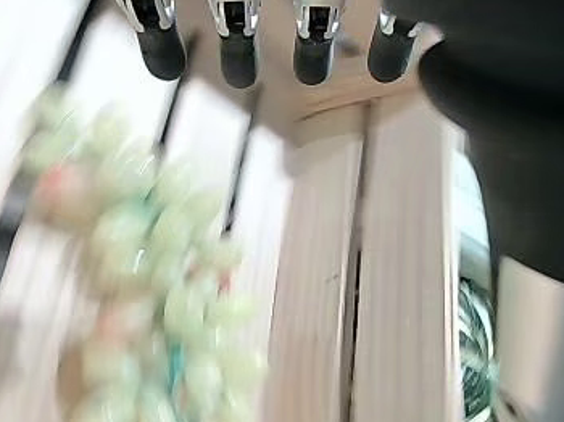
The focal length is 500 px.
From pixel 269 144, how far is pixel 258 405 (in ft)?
0.693

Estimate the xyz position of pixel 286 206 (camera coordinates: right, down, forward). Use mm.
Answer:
(3, -3, 436)

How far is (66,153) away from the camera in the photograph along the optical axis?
284mm

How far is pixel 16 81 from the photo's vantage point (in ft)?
0.896

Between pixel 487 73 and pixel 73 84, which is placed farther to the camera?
pixel 73 84

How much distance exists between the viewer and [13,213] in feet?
0.855

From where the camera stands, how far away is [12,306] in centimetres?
25.5

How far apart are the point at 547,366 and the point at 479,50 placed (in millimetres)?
58

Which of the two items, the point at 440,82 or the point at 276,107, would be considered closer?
the point at 440,82

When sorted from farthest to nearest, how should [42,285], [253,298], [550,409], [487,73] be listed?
[253,298]
[42,285]
[550,409]
[487,73]

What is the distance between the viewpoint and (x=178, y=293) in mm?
287

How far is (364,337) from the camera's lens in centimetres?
36.2

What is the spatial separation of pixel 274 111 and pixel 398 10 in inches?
14.77

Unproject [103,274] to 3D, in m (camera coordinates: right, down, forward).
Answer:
(-0.099, 0.036, 0.282)

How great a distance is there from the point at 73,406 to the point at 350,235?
0.221 meters

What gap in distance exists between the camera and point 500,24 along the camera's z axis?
62 mm

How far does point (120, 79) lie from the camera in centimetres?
32.7

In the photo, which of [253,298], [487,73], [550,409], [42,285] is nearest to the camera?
[487,73]

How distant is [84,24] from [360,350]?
11.19 inches

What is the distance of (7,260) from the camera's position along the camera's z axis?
10.07 inches

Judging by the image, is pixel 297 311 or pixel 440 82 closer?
pixel 440 82

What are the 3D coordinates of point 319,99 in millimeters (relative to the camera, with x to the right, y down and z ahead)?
(33, -97, 433)

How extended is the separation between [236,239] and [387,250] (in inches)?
4.50
